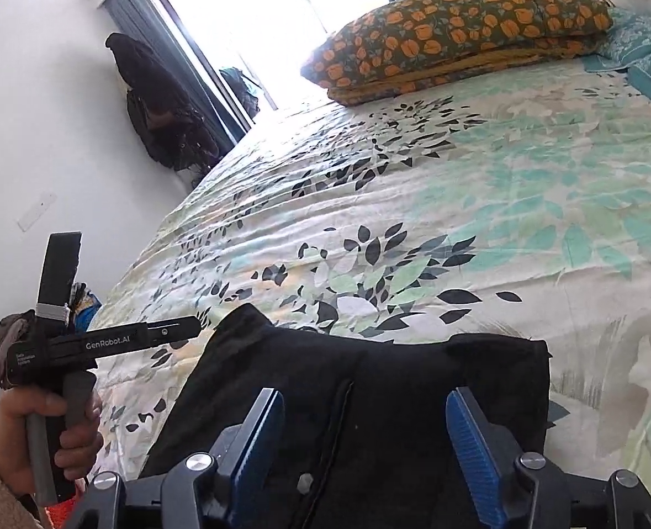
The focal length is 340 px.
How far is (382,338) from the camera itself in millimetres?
281

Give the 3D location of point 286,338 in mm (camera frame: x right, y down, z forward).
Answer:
(-30, 55, 251)

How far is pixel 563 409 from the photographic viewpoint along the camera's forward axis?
15.8 centimetres

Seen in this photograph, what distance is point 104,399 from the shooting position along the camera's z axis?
1.444ft

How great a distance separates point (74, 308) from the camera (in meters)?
1.491

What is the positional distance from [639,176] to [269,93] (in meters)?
3.512

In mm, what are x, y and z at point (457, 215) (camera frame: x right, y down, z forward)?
(152, -60, 375)

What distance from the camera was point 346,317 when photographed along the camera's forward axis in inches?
12.76

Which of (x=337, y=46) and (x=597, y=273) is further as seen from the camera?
(x=337, y=46)

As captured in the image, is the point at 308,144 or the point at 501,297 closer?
the point at 501,297

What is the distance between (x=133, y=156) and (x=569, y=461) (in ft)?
9.554

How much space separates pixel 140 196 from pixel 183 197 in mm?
450

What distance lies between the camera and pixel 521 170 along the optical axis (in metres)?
0.386

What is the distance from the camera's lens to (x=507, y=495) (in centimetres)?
5.6

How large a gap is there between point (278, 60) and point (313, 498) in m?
3.407

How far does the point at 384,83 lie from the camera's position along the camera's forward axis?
3.055 ft

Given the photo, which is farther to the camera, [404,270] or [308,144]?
[308,144]
